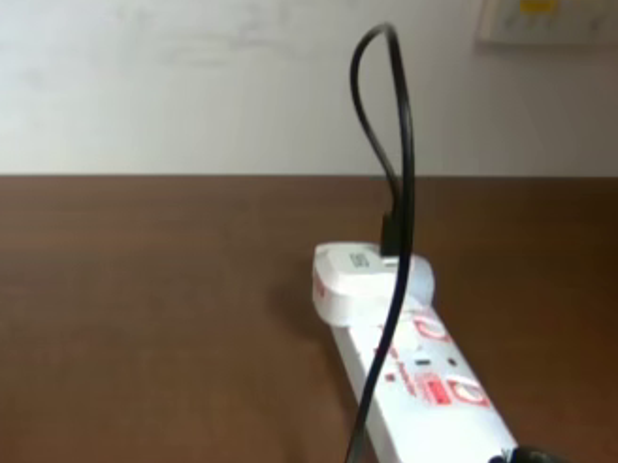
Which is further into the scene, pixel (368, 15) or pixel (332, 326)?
pixel (368, 15)
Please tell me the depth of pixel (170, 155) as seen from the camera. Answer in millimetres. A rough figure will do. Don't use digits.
six hundred six millimetres
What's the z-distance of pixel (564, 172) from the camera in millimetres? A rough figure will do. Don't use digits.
seven hundred twenty-two millimetres
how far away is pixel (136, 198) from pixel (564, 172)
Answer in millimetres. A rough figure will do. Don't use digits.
four hundred sixty-eight millimetres
